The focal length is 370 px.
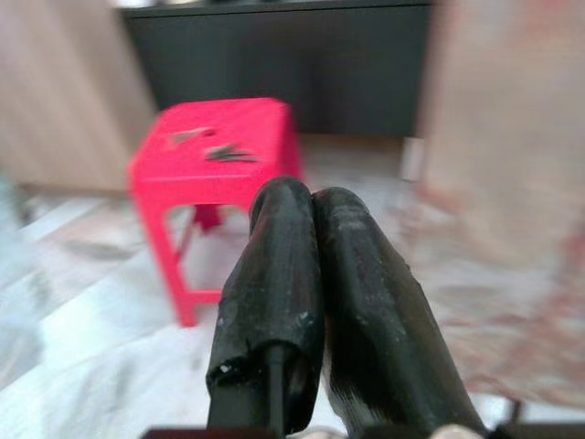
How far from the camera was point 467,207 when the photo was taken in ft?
1.071

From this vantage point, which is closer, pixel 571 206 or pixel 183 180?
pixel 571 206

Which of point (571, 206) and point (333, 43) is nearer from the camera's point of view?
point (571, 206)

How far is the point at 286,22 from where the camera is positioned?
85.6cm

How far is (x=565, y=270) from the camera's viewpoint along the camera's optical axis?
0.356 m

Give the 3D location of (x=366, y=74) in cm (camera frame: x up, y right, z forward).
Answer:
(33.5, 17.9, 89.9)

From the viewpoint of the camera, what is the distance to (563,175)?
28.8 cm

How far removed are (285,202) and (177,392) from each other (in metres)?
0.858

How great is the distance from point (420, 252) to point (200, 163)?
39.9 centimetres

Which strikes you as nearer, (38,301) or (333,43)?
(333,43)

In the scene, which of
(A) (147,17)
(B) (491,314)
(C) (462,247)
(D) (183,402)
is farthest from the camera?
(A) (147,17)

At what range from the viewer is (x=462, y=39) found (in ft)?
0.772

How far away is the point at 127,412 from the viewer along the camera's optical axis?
78.2 centimetres

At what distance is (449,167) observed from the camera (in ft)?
0.995

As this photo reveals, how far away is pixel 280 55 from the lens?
2.995 ft

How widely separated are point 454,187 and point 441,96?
86 millimetres

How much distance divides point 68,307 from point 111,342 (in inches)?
7.44

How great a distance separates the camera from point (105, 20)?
2.941ft

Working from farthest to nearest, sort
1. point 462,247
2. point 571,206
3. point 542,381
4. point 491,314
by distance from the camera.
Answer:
point 542,381 > point 491,314 > point 462,247 > point 571,206

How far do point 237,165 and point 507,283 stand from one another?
16.40 inches

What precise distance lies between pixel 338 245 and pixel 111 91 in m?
1.030

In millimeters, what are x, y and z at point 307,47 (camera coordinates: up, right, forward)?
(395, 36, 885)

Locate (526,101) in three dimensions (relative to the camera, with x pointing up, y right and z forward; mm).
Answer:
(77, 161, 255)
